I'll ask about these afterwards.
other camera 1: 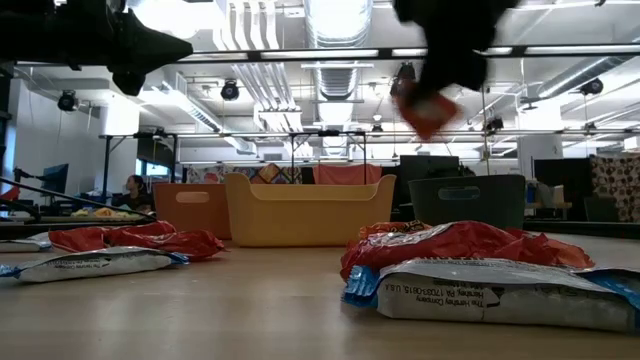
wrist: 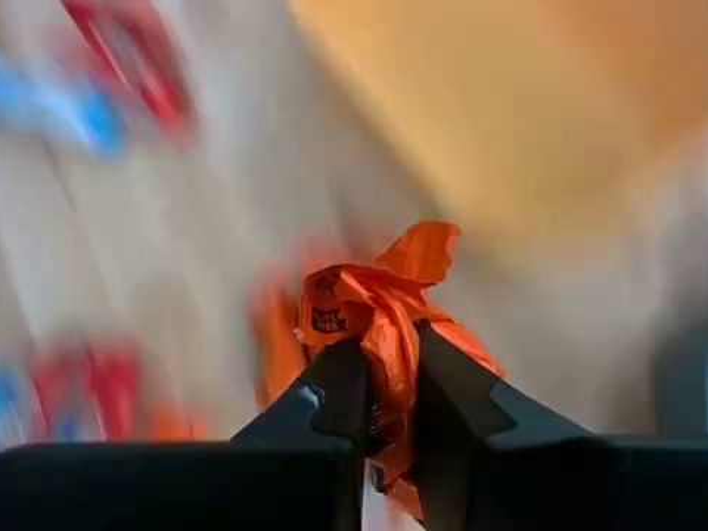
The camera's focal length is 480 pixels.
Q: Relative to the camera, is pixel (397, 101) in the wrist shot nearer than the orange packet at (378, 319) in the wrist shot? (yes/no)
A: no
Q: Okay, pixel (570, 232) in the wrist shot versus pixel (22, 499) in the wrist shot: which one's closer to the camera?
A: It looks like pixel (22, 499) in the wrist shot is nearer.
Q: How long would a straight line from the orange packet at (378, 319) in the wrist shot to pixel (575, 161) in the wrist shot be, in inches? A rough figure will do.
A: approx 8 inches
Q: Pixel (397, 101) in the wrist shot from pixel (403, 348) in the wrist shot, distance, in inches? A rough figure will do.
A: Looks like 9 inches.
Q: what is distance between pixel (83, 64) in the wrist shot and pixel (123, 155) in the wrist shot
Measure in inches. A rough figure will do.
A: I get 3 inches.
